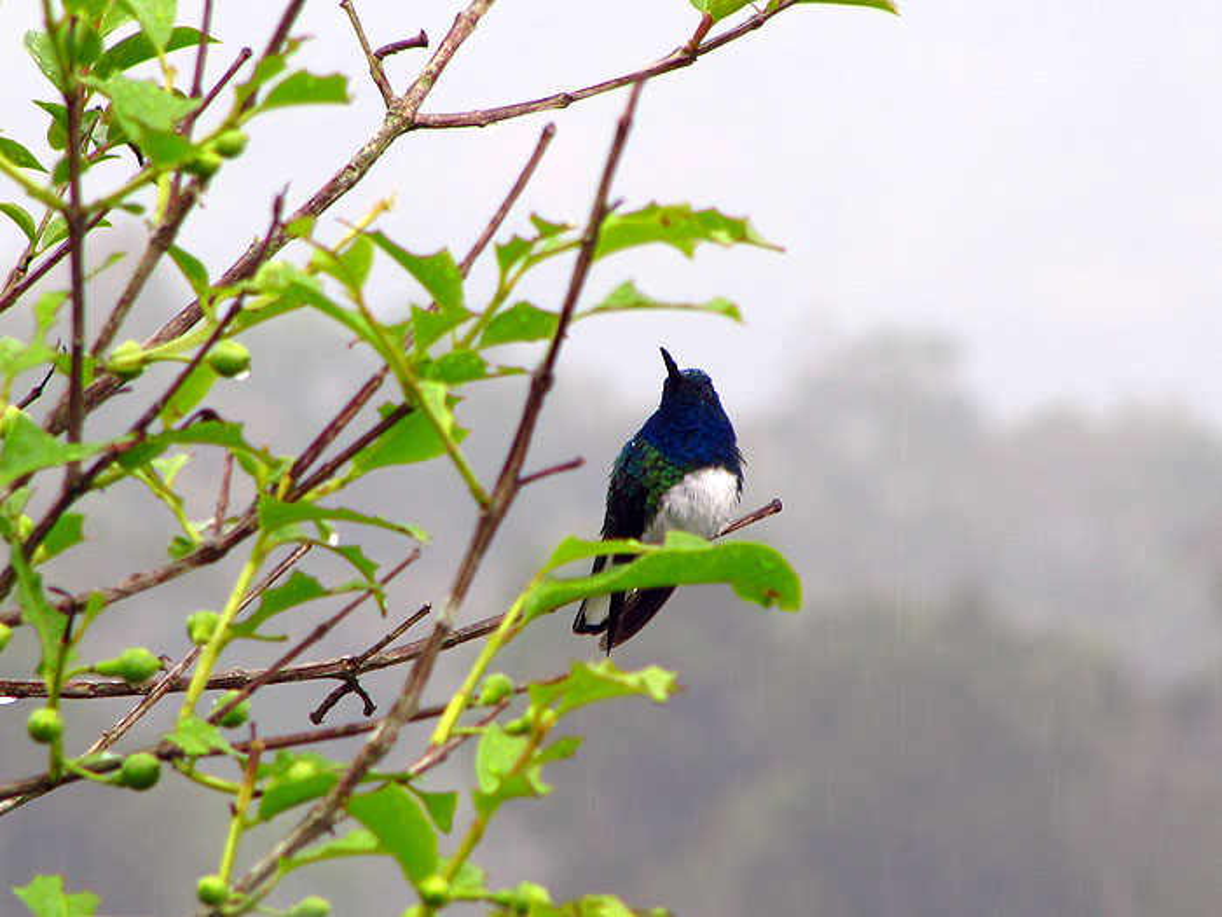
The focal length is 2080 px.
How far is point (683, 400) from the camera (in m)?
0.605
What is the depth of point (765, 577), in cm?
29.1
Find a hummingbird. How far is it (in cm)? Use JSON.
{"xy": [664, 491], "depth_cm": 59.5}
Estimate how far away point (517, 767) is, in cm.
28.1
